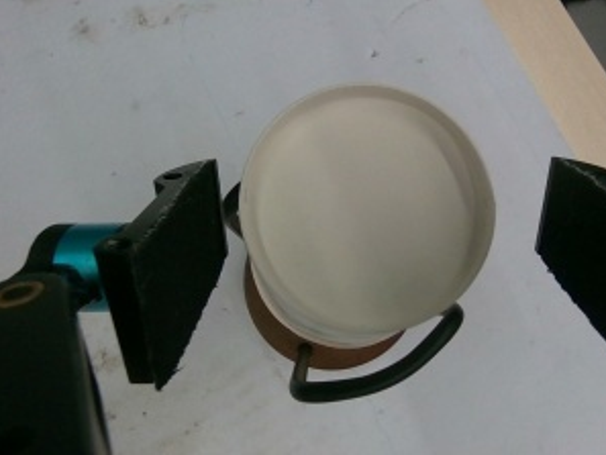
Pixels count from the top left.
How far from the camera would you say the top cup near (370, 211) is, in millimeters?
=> 104
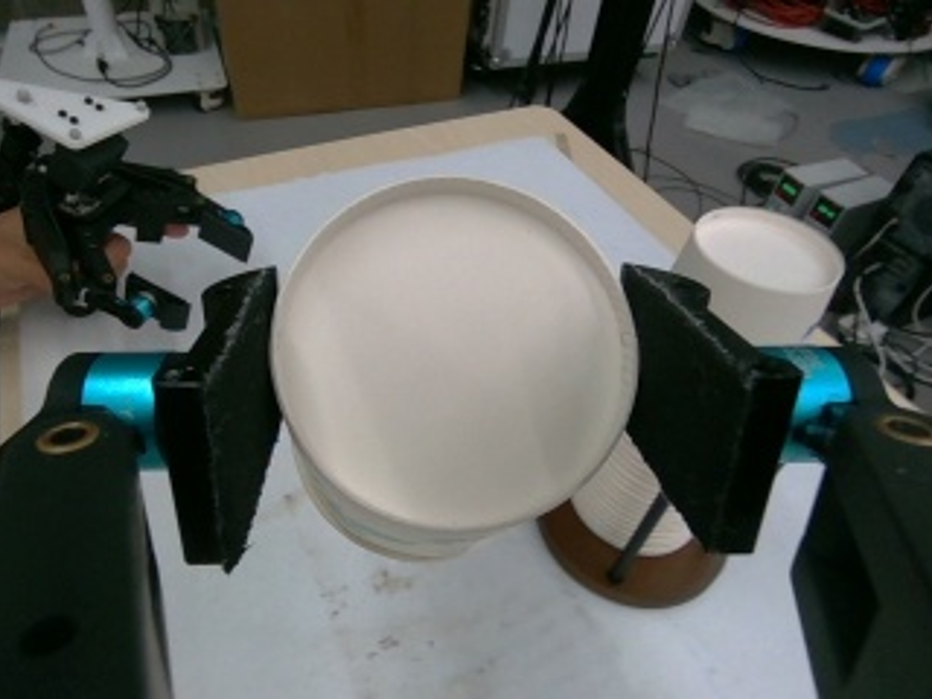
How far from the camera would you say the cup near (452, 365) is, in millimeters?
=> 99
